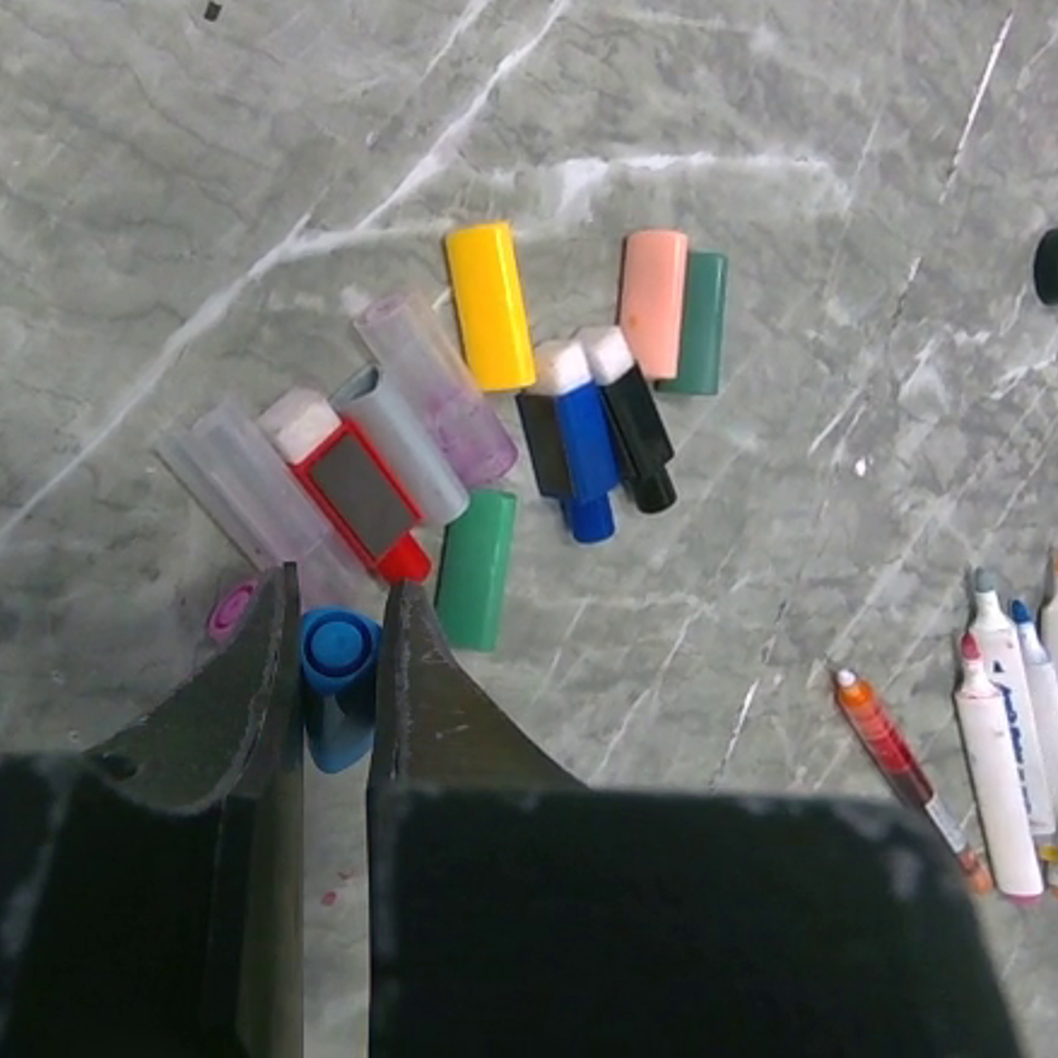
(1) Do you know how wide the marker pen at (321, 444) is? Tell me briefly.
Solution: 0.013 m or so.
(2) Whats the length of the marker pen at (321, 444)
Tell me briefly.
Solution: 0.042 m or so.
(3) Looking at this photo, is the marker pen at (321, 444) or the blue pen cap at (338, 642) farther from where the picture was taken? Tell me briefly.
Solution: The marker pen is the more distant one.
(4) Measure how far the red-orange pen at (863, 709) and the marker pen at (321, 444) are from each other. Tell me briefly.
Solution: I'd say 0.184 m.
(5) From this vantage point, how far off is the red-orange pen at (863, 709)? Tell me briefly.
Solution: Around 0.256 m.
